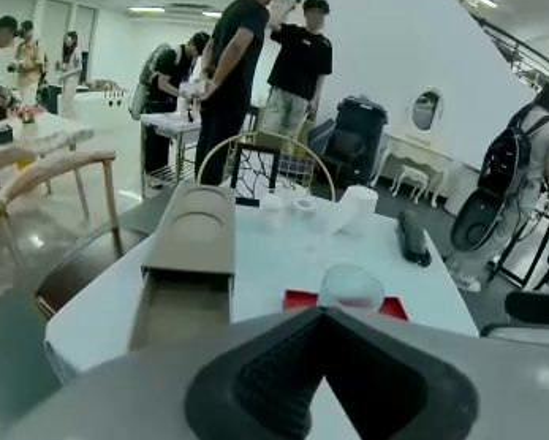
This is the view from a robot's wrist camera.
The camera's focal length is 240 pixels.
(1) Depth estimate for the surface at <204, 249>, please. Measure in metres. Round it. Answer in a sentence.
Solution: Relative to the camera, the surface at <204, 249> sits at a depth of 0.3 m.
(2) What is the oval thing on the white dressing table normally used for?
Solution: Looking at your reflection
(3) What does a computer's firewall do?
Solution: Filters network traffic
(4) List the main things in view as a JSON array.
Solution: ["gripper", "table", "clear bowl", "red tray", "long box-like object", "wooden chair", "people", "backpacks", "white dressing table", "mirror"]
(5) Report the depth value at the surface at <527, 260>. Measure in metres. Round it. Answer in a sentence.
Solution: The surface at <527, 260> sits 1.7 m from the camera.
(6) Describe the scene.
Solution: A gripper reaches over a table with a pale cover, holding a clear bowl, a red tray and a long box-like object. Several people stand around a bright, open room behind it, some wearing backpacks. Other furniture, including wooden chairs and a white dressing table, is spread around the room.
